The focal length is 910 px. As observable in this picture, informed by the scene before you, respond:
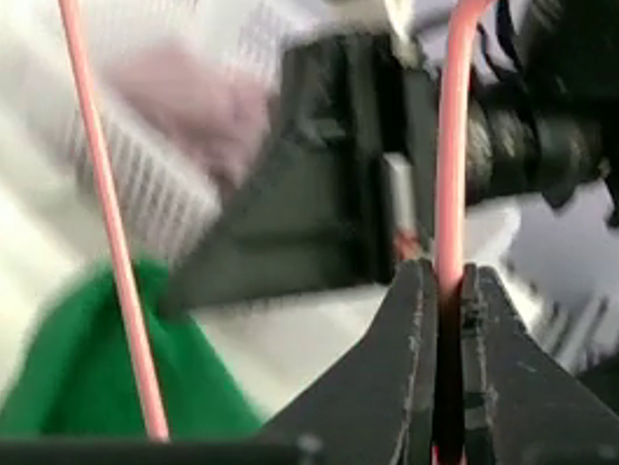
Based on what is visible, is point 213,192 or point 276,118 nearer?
point 276,118

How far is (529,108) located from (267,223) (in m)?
0.120

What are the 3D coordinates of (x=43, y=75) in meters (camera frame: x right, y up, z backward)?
(-0.168, 0.101, -0.615)

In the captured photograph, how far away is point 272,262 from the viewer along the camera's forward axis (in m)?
0.341

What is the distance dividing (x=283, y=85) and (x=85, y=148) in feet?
0.992

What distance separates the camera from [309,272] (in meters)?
0.346

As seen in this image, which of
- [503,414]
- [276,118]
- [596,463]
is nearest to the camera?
[596,463]

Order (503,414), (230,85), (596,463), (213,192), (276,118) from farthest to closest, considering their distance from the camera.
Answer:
(230,85) > (213,192) > (276,118) > (503,414) > (596,463)

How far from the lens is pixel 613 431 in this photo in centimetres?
8.2

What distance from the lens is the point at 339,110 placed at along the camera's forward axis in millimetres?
346

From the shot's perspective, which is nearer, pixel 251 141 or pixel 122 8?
pixel 251 141

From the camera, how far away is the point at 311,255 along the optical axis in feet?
1.135

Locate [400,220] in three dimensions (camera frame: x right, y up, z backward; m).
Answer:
(0.034, 0.004, -0.336)

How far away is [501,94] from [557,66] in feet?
0.085

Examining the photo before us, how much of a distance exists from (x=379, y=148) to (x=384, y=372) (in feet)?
0.811

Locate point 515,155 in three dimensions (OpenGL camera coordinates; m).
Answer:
(0.083, 0.031, -0.362)

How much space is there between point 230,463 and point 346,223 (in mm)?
312

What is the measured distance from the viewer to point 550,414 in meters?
0.087

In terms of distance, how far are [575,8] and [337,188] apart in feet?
0.381

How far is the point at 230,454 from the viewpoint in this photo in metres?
0.037

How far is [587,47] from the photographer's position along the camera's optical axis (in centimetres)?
34.8

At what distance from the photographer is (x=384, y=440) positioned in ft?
0.269

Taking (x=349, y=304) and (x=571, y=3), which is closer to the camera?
(x=571, y=3)
